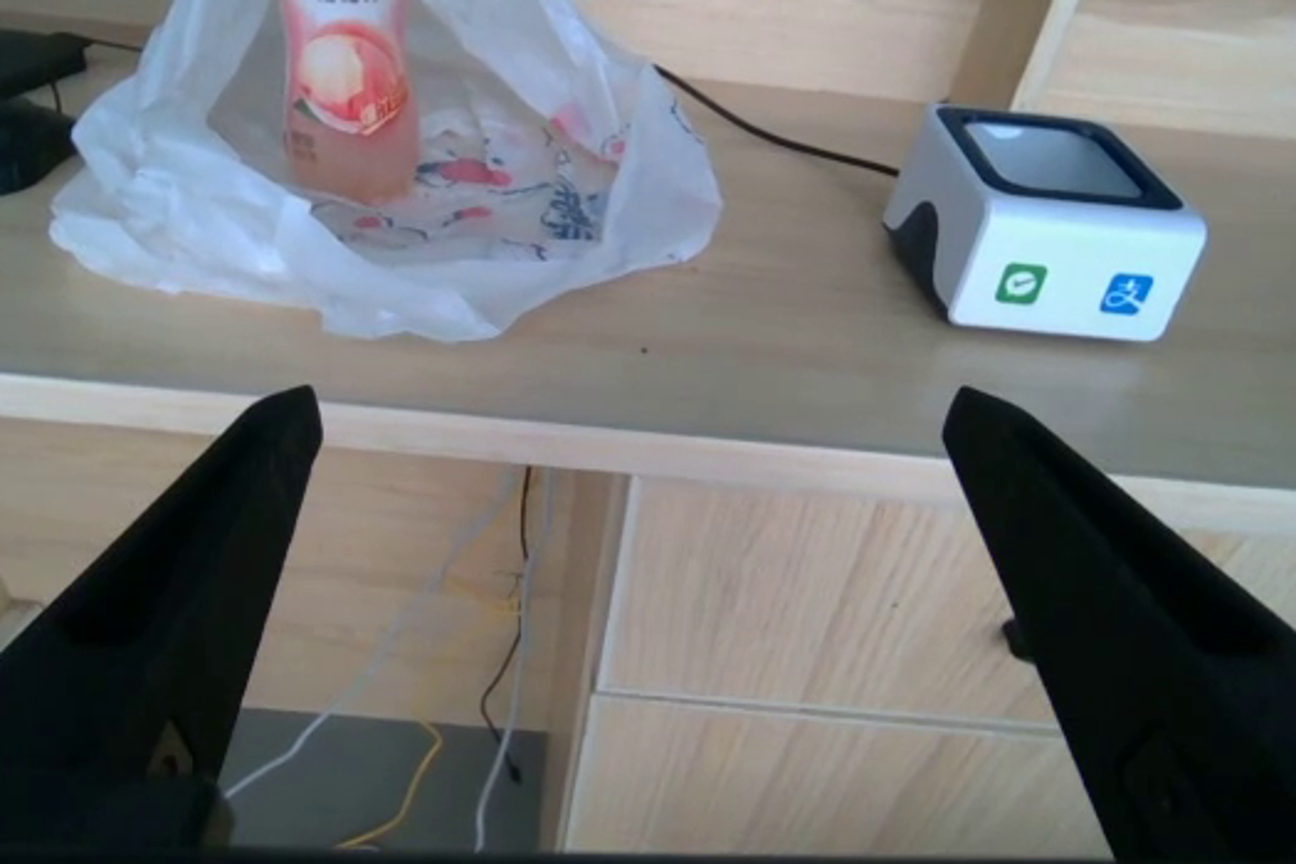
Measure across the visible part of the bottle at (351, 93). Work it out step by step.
True size ≈ 5.9 cm
Edges: (288, 96), (411, 92)
Size in pixels = √((411 - 288)² + (96 - 92)²) = 123 px
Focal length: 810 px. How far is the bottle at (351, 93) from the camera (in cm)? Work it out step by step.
Distance from the camera = focal length × true size / size in pixels = 810 × 5.9 / 123 = 38.9 cm
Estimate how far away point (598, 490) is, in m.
0.34
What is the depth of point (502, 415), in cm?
28.4
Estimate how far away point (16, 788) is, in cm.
6.3
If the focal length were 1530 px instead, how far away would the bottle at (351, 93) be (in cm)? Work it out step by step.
Distance from the camera = focal length × true size / size in pixels = 1530 × 5.9 / 123 = 73.4 cm
